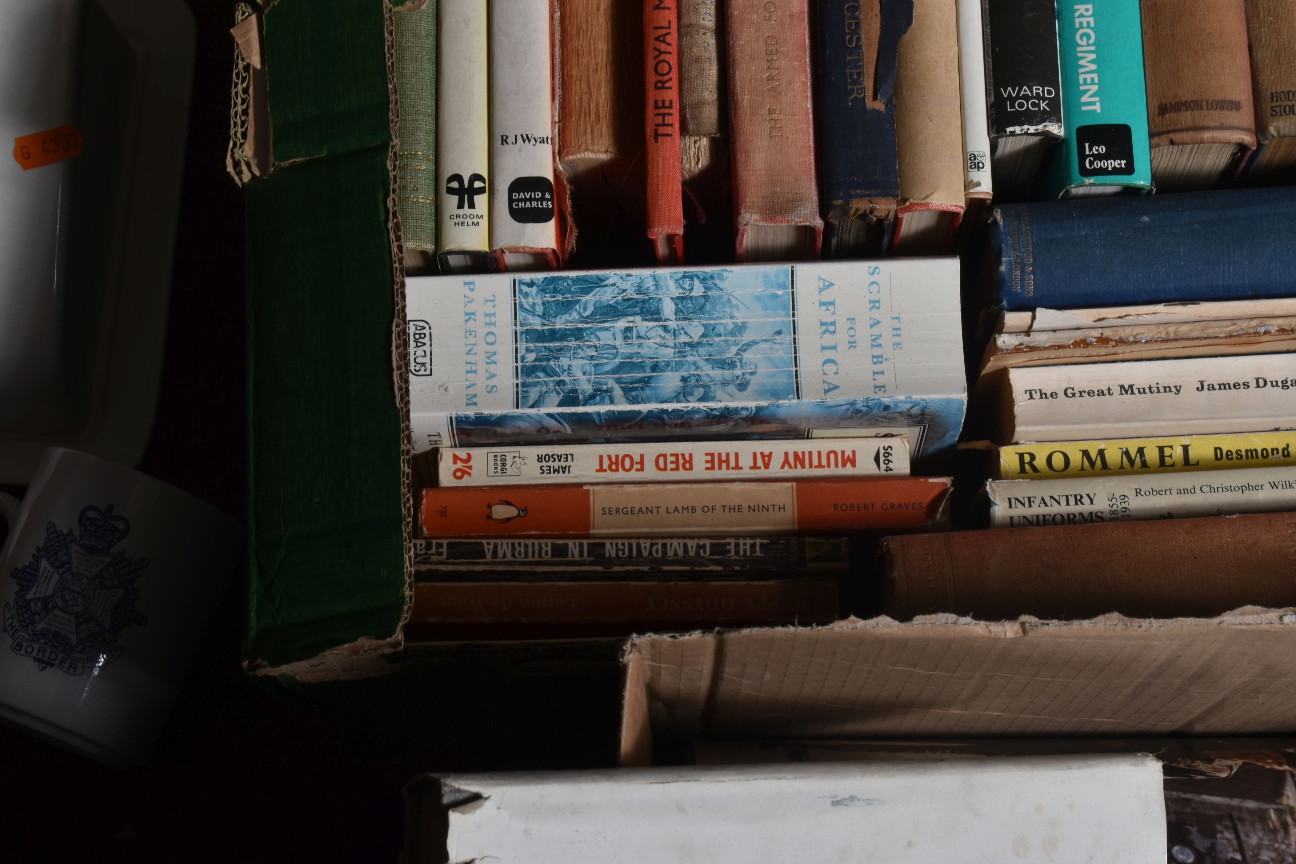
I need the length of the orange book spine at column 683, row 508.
18.5 centimetres.
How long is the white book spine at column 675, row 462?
16.6 centimetres.
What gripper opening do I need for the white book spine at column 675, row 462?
1.4 centimetres.
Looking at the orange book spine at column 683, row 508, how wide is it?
1.8 centimetres.
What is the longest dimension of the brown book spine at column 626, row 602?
14.9 centimetres.
